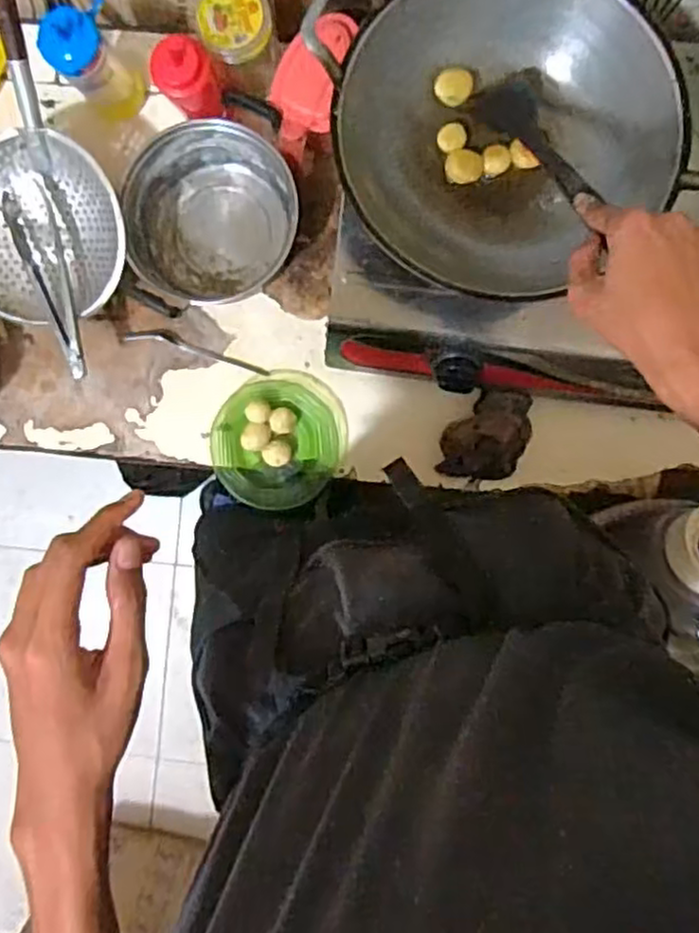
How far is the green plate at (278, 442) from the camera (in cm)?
84.0
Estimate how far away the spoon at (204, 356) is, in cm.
87.8
